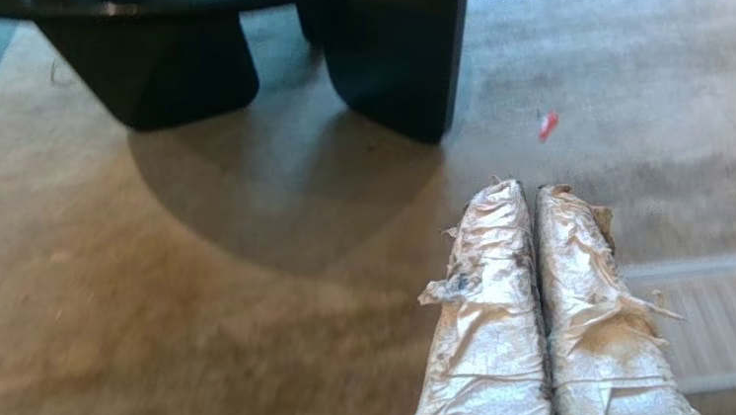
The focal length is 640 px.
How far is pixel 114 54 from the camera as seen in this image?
3.450 ft

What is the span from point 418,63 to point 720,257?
51.7cm

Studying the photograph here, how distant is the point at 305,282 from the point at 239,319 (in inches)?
3.94

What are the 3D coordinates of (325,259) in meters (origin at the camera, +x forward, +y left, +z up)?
(0.935, 0.058, -0.076)

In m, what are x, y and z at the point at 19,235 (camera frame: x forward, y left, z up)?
(1.056, 0.520, -0.046)

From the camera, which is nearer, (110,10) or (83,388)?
(110,10)

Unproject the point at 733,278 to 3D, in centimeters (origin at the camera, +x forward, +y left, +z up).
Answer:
(80.0, -50.3, -9.6)

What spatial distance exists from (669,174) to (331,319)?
568 mm

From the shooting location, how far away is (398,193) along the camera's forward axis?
1.00 m

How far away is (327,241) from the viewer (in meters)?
0.96

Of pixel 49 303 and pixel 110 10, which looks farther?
pixel 49 303

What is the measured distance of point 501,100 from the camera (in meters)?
1.12

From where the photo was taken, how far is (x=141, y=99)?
1124mm

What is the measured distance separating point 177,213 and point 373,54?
0.39m

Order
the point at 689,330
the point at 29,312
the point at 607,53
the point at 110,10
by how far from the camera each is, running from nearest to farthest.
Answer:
the point at 110,10, the point at 689,330, the point at 29,312, the point at 607,53

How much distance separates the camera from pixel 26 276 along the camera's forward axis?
99.7 cm

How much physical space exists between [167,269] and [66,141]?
381 mm

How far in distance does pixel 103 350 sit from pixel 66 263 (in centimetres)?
17.9

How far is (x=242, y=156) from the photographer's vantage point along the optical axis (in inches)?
43.67

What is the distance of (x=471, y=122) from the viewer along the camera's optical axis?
3.588 feet

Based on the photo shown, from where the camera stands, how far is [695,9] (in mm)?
1241

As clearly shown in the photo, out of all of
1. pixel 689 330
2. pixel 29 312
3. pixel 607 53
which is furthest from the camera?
pixel 607 53

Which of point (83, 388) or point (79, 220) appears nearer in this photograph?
point (83, 388)
